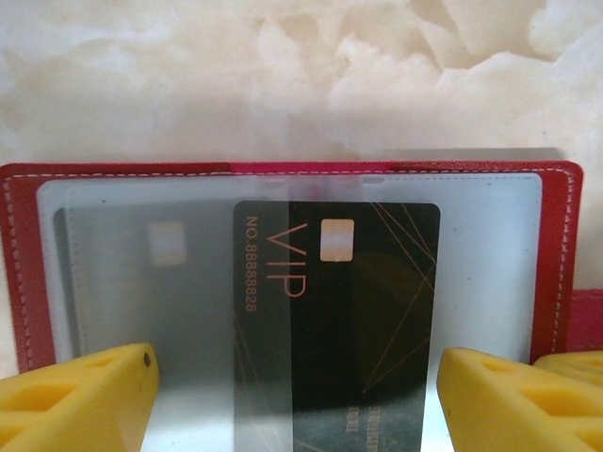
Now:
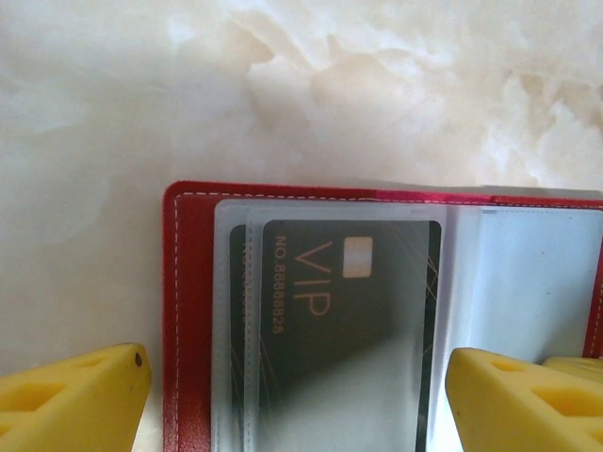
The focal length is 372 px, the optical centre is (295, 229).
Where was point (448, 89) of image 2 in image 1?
[177, 67]
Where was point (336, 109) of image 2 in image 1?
[40, 129]
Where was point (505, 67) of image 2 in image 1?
[251, 17]
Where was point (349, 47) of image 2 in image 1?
[31, 56]
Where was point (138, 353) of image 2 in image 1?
on the gripper
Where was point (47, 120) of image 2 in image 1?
out of view
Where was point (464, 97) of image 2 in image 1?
[201, 70]
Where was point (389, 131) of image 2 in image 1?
[112, 136]
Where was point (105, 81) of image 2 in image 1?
out of view
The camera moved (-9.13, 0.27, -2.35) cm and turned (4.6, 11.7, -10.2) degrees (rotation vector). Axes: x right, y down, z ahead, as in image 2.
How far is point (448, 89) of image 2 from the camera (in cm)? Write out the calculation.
Match in image 1: (177, 67)
Lens distortion: small
Without the rotation = (177, 67) rotated by (-4.6, -11.7, 10.2) degrees = (123, 64)
Shift in x = 123 − 448 = -325 px
Pixels from centre = 123 − 295 = -172 px
Depth = (focal length × move right − pixels from centre × move ahead) ÷ shift = (372 × (-9.13) − (-172) × (-2.35)) ÷ (-325) = (-3396.36 − 404.2) ÷ (-325) = -3800.56 ÷ (-325) = 11.7 cm
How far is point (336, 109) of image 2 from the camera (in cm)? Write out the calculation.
Match in image 1: (40, 129)
Lens distortion: small
Without the rotation = (40, 129) rotated by (-4.6, -11.7, 10.2) degrees = (-58, 88)
Shift in x = -58 − 336 = -394 px
Pixels from centre = -58 − 295 = -353 px
Depth = (focal length × move right − pixels from centre × move ahead) ÷ shift = (372 × (-9.13) − (-353) × (-2.35)) ÷ (-394) = (-3396.36 − 829.55) ÷ (-394) = -4225.91 ÷ (-394) = 10.7 cm
